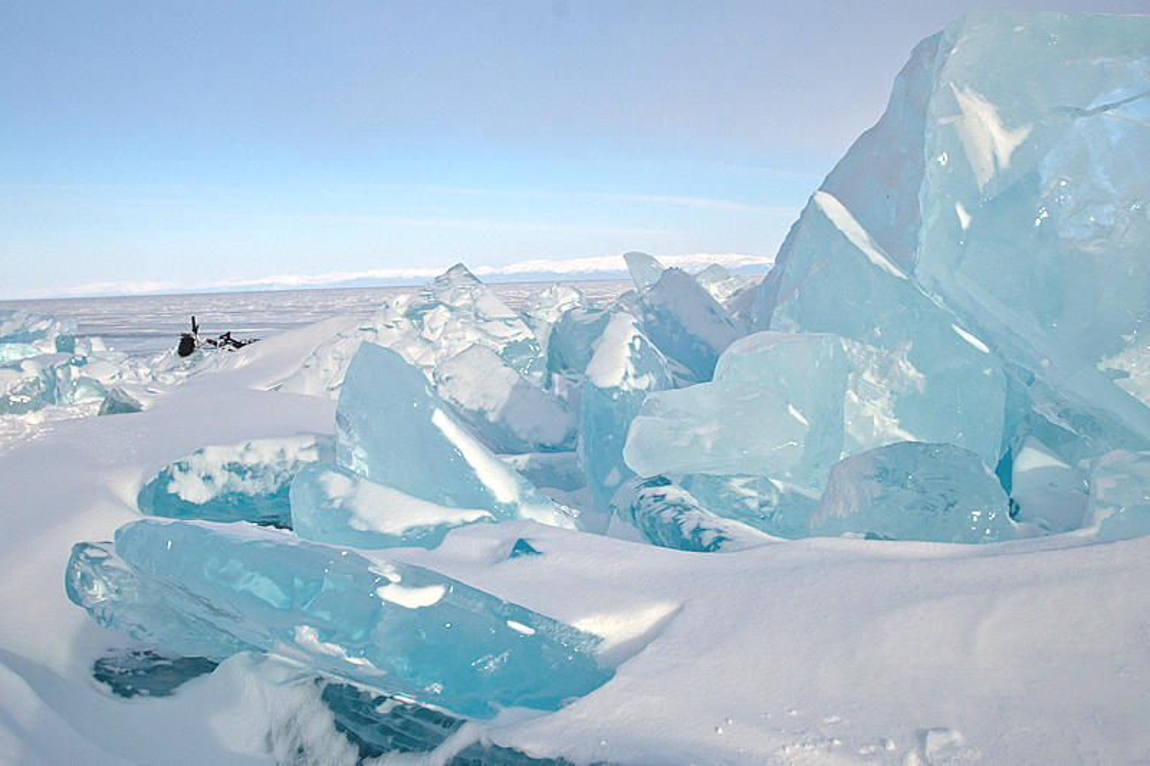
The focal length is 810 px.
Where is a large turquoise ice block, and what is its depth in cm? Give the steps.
Pixel: (332, 614)
Edge pixels: (69, 562), (608, 674)
Size in pixels = sqrt((608 - 69)**2 + (674 - 562)**2) = 551 px
Actual size ~ 150.0 cm
Depth = focal length * actual size / size in pixels = 810 * 150.0 / 551 = 220.5 cm
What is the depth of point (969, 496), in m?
2.968
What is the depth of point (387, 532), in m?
3.062
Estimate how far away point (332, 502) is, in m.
3.134
